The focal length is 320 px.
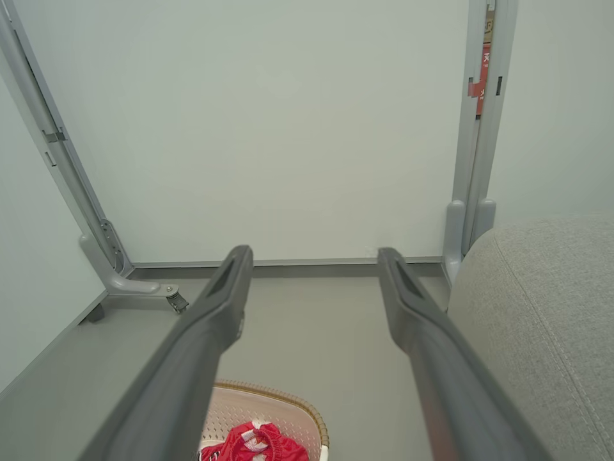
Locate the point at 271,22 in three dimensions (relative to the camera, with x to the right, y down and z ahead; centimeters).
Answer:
(-7.0, -41.2, 61.2)

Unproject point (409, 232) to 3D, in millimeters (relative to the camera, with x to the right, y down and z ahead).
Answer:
(258, 5, 793)

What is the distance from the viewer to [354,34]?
605 mm

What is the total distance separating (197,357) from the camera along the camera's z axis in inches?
2.75

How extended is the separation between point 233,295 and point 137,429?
0.04 meters

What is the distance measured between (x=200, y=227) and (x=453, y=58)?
72.3 centimetres

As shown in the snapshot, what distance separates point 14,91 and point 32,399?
0.68 metres

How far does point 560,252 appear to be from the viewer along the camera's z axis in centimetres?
35.3

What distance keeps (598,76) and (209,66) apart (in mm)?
771

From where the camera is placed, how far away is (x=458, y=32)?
22.83 inches

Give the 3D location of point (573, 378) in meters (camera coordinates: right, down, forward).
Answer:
(0.215, 0.119, 0.247)

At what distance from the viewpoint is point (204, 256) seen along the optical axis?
3.036ft

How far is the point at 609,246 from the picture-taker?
33.8 cm

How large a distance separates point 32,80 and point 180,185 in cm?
40.6

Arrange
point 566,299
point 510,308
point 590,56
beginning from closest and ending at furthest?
1. point 566,299
2. point 510,308
3. point 590,56

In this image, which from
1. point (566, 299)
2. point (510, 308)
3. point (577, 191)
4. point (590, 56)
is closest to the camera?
point (566, 299)

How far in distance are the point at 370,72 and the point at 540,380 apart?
585 millimetres

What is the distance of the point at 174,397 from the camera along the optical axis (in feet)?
0.20

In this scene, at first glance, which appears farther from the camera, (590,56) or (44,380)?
(44,380)

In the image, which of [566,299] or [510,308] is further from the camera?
[510,308]

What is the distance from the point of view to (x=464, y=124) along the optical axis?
2.159 ft

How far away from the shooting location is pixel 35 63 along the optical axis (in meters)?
0.70

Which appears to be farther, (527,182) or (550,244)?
(527,182)
